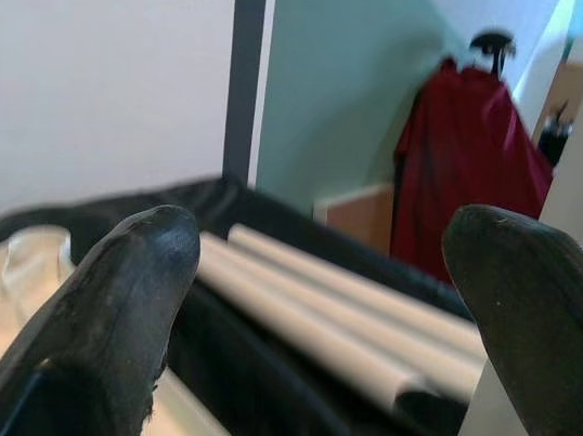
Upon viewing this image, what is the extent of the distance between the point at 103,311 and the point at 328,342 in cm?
31.1

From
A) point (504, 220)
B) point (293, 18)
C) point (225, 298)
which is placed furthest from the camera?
point (293, 18)

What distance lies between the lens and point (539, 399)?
0.236ft

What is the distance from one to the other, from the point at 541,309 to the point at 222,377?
305 mm

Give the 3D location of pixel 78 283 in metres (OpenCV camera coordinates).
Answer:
(-0.032, 0.010, 0.066)

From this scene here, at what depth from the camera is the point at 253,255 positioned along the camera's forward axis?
0.501 metres

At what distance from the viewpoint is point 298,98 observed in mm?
891

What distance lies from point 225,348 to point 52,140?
393 millimetres

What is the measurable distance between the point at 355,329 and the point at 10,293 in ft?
0.965

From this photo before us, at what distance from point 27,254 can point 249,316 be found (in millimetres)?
219

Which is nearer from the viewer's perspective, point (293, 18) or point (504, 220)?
point (504, 220)

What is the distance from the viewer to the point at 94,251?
7.3 centimetres

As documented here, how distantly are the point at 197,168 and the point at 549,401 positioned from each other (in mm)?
738

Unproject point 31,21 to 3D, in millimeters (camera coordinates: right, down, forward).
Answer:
(-308, -234, 500)

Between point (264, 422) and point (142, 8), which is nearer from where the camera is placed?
point (264, 422)

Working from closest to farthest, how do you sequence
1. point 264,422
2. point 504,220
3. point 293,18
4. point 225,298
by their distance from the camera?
point 504,220
point 264,422
point 225,298
point 293,18

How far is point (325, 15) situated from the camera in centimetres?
85.5

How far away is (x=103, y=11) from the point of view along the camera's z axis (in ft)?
1.812

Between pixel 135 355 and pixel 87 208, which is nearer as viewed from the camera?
pixel 135 355

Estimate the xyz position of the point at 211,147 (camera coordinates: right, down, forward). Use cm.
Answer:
(-14.3, -12.7, 77.8)

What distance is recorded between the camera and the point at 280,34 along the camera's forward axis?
0.797 metres

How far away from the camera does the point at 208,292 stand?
1.396ft

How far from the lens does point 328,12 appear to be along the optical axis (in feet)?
2.815
